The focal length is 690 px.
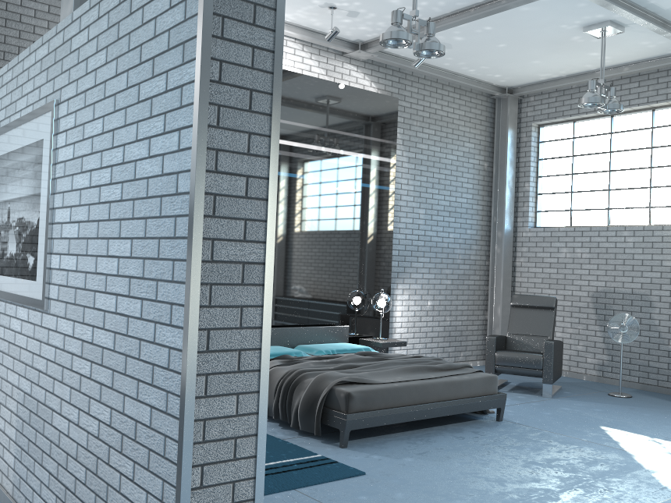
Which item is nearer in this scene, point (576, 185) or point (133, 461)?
point (133, 461)

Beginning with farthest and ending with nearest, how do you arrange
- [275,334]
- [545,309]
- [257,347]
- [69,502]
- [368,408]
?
[545,309], [275,334], [368,408], [69,502], [257,347]

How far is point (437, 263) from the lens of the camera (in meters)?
9.43

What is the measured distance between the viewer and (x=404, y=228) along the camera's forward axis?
355 inches

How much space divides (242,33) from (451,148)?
7.59 metres

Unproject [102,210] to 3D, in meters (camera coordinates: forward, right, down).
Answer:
(2.79, -0.94, -0.17)

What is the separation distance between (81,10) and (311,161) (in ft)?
15.9

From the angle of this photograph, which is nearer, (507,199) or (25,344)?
(25,344)

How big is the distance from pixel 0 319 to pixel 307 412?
7.92 feet

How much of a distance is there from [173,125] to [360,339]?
241 inches

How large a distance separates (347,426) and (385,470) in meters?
0.58

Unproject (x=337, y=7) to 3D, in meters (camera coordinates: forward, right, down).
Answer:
(7.06, 0.02, -2.50)

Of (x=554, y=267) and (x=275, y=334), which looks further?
(x=554, y=267)

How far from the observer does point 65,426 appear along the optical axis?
3.02 meters

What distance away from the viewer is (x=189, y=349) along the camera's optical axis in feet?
7.07

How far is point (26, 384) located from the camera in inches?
139

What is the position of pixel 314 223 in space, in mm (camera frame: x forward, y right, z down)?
(7912, -246, -322)

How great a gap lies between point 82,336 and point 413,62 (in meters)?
5.96

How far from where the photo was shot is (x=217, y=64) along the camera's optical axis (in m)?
2.21

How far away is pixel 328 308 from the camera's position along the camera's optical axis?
26.4 feet

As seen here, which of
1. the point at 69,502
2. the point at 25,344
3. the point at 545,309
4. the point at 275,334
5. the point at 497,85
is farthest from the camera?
the point at 497,85

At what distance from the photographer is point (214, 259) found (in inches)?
87.0

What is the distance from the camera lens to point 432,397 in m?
5.81
